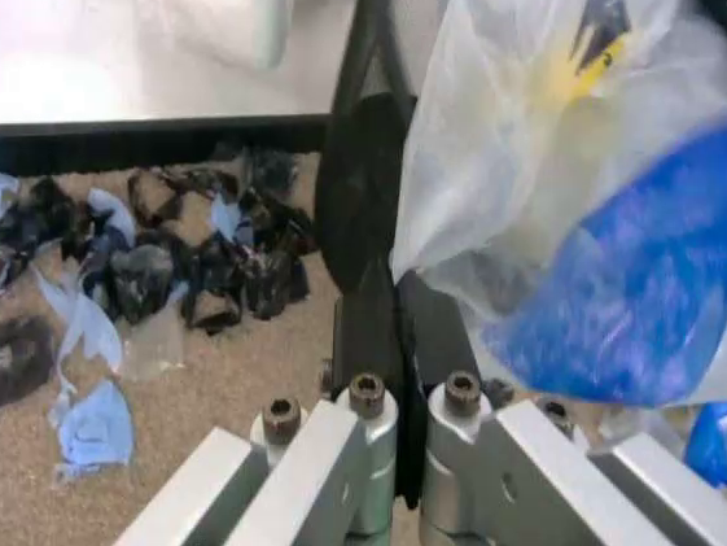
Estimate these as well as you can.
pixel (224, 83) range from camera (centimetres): 46
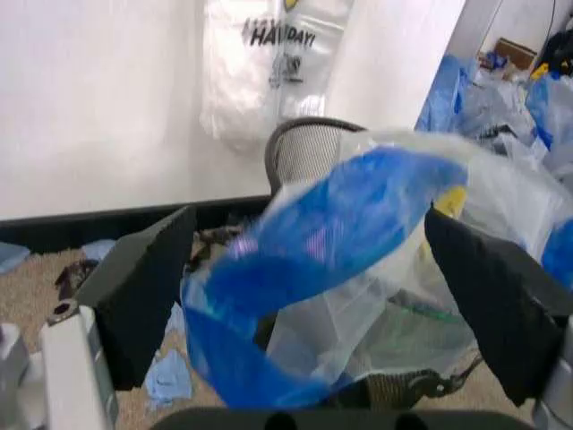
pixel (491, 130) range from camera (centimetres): 89
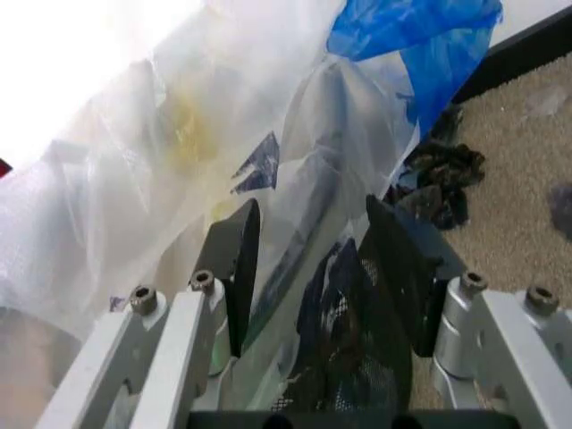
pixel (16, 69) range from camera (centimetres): 50
